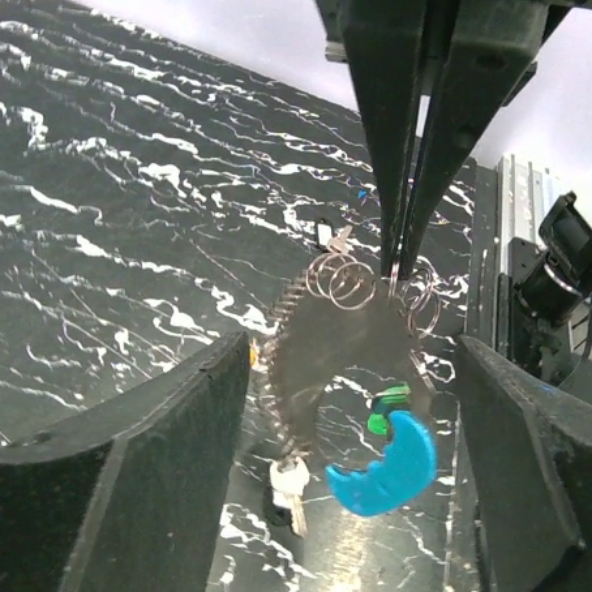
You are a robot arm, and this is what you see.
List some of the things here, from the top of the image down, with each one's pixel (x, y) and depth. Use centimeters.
- silver key: [338, 243]; 54.2 cm
- silver key: [288, 477]; 36.0 cm

